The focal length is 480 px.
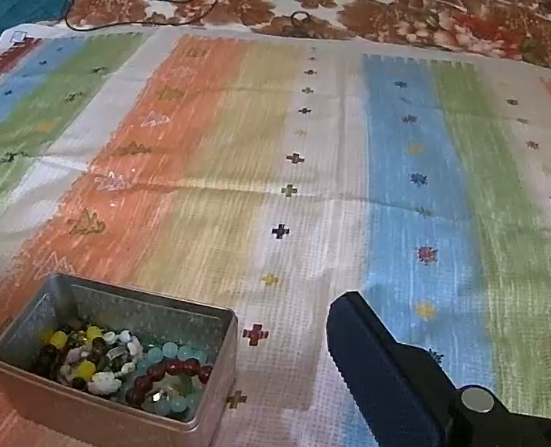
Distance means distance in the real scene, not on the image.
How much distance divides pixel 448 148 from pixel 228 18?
523 mm

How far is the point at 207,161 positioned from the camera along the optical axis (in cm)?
53.7

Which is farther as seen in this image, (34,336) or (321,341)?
(321,341)

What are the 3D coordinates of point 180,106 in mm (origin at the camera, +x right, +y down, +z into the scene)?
(-126, -158, 626)

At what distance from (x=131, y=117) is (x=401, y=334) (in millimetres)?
434

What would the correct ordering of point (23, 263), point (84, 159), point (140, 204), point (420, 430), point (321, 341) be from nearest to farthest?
point (420, 430) < point (321, 341) < point (23, 263) < point (140, 204) < point (84, 159)

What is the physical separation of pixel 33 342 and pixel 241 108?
16.44 inches

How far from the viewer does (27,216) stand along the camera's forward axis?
44.9 centimetres

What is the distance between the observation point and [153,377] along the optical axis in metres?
0.323

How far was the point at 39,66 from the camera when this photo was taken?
2.396ft

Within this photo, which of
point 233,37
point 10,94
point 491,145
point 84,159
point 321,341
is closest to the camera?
point 321,341

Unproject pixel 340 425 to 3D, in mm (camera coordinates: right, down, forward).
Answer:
(51, 138, 311)

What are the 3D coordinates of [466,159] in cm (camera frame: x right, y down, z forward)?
(23.8, -7.1, 55.7)

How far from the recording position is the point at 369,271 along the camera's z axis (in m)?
0.425

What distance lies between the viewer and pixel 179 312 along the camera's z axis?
1.042ft

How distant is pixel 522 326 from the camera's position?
380mm

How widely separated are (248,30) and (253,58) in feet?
0.477

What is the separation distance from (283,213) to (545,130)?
1.441 ft

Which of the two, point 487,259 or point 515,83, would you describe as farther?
point 515,83

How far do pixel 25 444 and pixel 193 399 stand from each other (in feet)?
0.401

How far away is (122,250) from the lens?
43.0 cm

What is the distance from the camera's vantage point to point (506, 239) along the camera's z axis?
458 mm

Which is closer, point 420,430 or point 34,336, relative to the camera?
point 420,430
